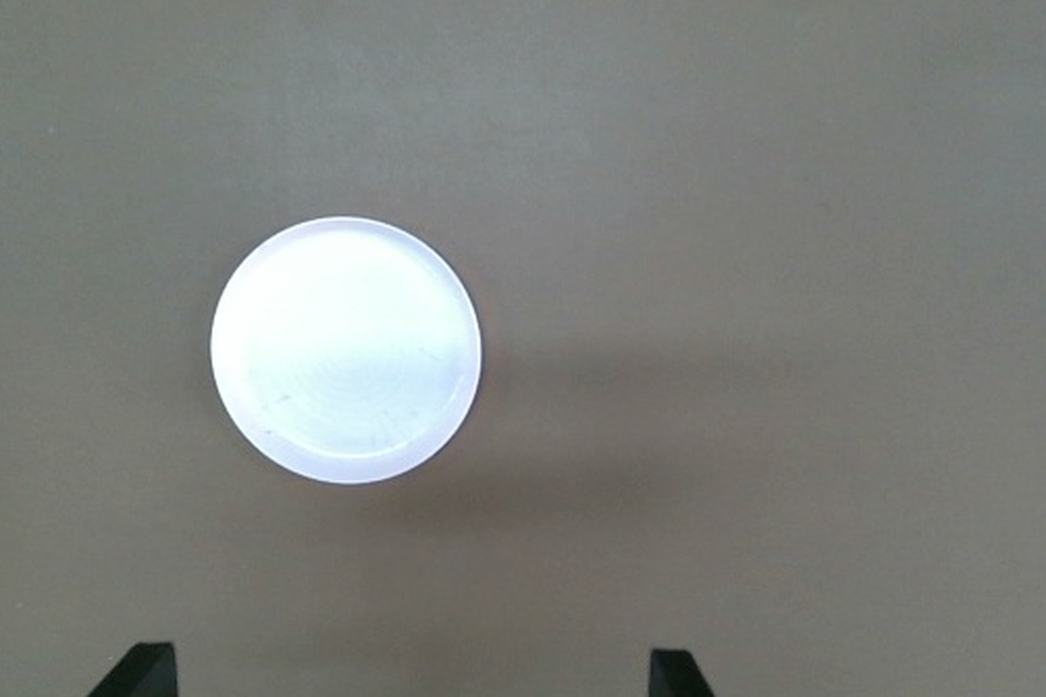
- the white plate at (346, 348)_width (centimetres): 18.4
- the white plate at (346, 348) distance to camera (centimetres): 55.8
